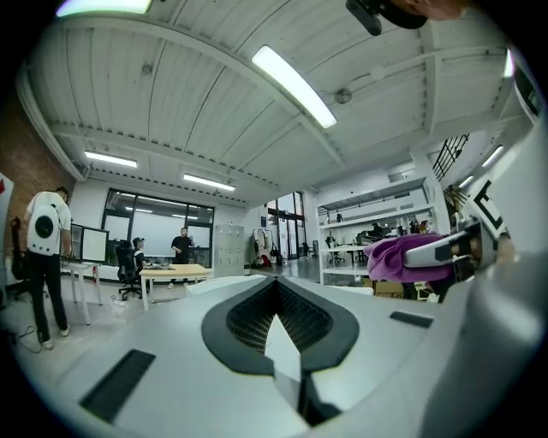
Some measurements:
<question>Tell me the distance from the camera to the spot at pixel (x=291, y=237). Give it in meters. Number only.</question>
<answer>5.71</answer>
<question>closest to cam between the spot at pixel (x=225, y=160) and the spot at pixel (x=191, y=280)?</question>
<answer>spot at pixel (x=225, y=160)</answer>
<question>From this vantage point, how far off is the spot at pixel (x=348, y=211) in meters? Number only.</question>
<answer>6.62</answer>
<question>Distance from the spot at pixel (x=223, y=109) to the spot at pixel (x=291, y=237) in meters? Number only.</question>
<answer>5.17</answer>
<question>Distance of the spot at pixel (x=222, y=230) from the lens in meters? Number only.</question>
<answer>3.85</answer>
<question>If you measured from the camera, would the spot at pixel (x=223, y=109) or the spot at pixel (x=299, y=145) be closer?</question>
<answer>spot at pixel (x=223, y=109)</answer>
